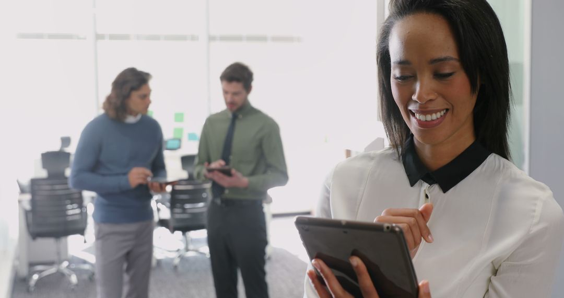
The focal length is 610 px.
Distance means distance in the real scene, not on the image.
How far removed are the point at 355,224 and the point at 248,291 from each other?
2754 mm

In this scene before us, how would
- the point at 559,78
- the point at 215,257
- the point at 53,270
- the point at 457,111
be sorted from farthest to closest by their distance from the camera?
the point at 53,270 → the point at 215,257 → the point at 559,78 → the point at 457,111

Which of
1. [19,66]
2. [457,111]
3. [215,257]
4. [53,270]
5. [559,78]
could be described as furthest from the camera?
[19,66]

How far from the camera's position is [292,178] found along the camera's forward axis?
8633 mm

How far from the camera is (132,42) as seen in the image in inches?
332

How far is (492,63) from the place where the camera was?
1.21 metres

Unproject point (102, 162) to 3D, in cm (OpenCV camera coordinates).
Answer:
(-103, 8, 354)

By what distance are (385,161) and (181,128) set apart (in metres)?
7.22

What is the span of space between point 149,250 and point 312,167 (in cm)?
526

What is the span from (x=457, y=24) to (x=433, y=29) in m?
0.05

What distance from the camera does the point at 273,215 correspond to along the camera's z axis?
8641 mm

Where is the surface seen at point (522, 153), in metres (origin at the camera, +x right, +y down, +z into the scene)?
(1.06, 0.02, 2.71)

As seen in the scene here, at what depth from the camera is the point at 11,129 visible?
20.9 feet

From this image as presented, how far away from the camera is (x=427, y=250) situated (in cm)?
125

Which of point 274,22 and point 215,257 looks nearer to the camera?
point 215,257

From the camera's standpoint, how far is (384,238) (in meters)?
0.96

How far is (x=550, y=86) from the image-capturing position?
271 centimetres

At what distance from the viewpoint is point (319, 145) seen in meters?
8.83

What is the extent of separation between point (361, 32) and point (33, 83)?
652 cm

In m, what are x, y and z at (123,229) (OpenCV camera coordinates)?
(-0.90, 0.45, 3.47)

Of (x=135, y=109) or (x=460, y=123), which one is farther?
(x=135, y=109)

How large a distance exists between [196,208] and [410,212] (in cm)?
485

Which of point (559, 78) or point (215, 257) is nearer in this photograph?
point (559, 78)
